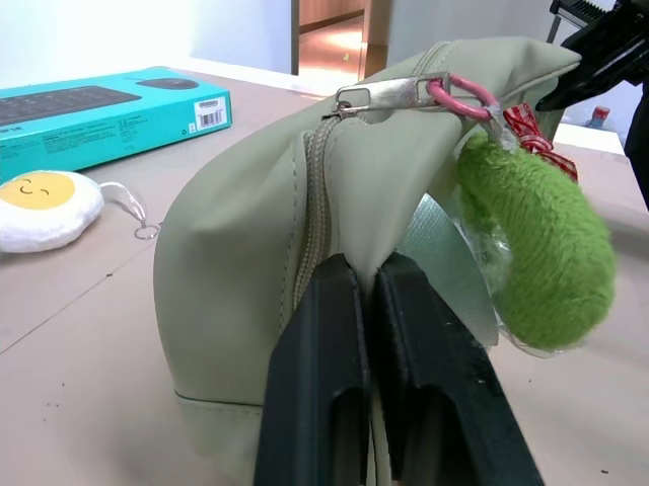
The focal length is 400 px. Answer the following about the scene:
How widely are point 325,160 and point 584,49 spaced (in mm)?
202

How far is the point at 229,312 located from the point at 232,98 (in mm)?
560

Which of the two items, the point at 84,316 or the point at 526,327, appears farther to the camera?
the point at 84,316

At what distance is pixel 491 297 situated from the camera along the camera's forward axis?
11.1 centimetres

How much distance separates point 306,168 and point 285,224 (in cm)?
1.5

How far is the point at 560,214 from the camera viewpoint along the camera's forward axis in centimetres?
8.8

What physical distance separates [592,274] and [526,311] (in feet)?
0.056

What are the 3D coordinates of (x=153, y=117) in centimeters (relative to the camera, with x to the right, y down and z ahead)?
(-18.1, -13.5, 42.1)

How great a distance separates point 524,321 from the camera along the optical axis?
9.6 centimetres

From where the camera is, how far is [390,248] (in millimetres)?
82

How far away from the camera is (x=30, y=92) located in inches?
17.04

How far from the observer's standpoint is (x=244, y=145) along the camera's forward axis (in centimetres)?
11.4

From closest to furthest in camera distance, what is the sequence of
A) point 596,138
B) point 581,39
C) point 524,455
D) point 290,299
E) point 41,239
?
1. point 524,455
2. point 290,299
3. point 581,39
4. point 41,239
5. point 596,138

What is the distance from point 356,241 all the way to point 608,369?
0.232m

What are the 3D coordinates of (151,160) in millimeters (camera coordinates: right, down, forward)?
(-183, -89, 421)

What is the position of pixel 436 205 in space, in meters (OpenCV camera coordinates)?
(0.030, -0.011, 0.107)

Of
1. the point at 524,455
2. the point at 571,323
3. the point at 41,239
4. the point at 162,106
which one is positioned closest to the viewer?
the point at 524,455

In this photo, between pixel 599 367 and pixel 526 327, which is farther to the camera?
pixel 599 367

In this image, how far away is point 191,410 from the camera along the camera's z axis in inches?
4.98

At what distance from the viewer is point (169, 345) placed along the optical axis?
0.119 meters

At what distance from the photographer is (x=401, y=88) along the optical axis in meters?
0.111
